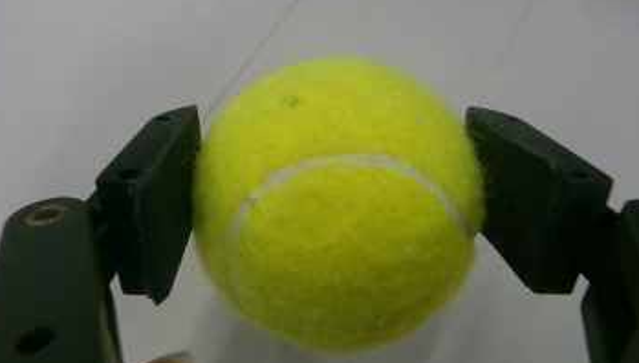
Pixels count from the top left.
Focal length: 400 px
distance camera to the surface at (427, 246) (meters): 0.07
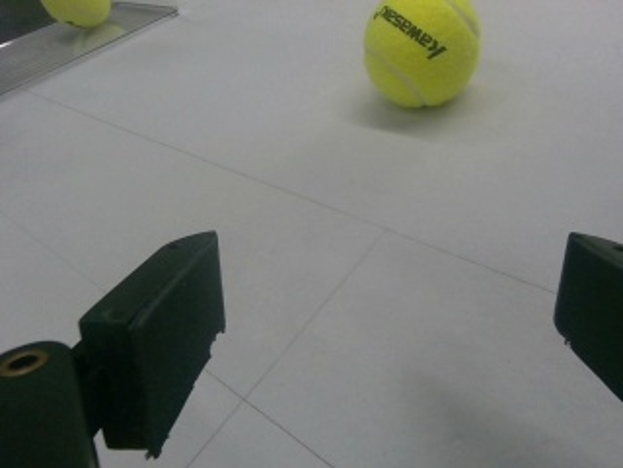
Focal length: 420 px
distance camera to the surface at (386, 357) (meters): 0.15
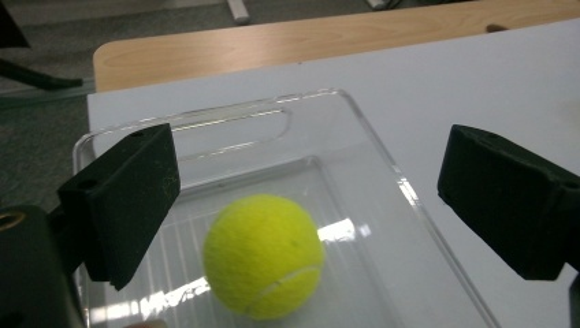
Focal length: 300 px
distance camera to the surface at (302, 248) (meters): 0.15
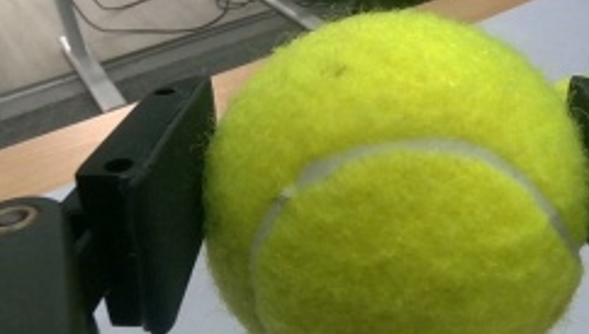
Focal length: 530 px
distance camera to the surface at (346, 154) (meters): 0.08
